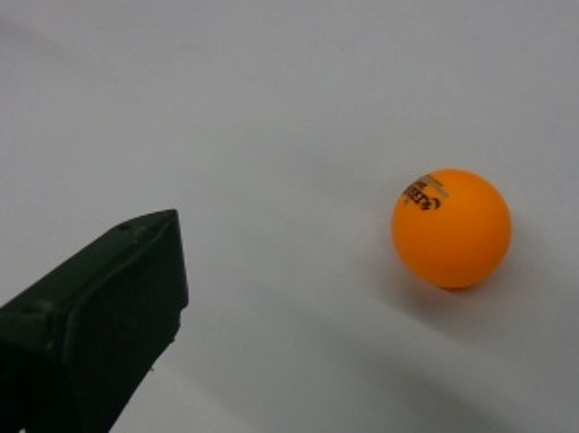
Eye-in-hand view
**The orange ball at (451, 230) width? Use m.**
0.037 metres

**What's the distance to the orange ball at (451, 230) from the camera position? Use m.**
0.127 metres

